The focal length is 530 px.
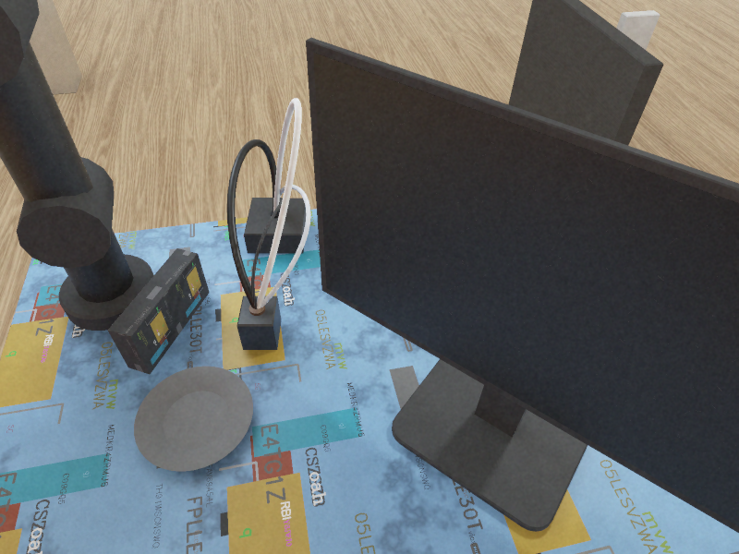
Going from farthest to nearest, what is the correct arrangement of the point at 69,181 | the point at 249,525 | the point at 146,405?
the point at 146,405 > the point at 69,181 > the point at 249,525

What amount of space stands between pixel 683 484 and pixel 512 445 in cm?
19.5

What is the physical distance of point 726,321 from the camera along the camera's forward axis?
393mm

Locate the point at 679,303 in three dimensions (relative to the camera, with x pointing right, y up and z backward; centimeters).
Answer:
(24.0, -2.0, -40.7)

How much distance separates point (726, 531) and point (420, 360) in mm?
412

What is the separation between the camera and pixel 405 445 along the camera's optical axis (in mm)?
666

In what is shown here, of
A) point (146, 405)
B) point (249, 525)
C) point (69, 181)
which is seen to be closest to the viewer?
point (249, 525)

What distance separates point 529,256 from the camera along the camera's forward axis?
0.469 meters

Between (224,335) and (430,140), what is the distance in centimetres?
47.3

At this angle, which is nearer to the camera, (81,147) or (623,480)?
(623,480)

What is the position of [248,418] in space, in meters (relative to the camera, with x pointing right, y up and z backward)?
(-0.157, -0.183, -0.680)

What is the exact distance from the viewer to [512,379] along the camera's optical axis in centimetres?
58.8

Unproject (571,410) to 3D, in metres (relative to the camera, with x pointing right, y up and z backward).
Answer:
(0.214, -0.142, -0.559)

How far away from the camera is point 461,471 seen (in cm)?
64.3

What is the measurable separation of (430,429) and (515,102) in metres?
1.994

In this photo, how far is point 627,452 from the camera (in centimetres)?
54.5

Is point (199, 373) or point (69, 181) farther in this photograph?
point (199, 373)

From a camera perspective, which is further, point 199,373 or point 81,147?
point 81,147

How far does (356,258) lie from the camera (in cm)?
63.1

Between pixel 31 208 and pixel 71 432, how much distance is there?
11.33 inches

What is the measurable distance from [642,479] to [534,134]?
48.8cm

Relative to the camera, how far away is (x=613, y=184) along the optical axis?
1.255 ft

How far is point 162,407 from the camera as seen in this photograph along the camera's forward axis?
2.281 ft
